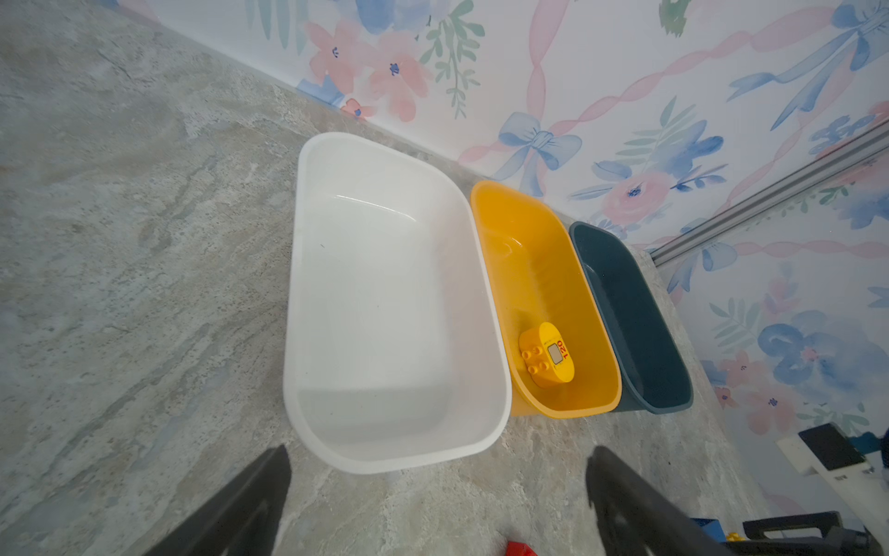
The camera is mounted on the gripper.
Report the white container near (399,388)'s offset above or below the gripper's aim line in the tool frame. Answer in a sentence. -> It's 4.0 in down in the gripper's frame.
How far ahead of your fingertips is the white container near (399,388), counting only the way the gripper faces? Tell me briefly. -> Approximately 5.3 in.
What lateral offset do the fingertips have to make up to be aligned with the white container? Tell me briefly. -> About 1.1 in left, I think.
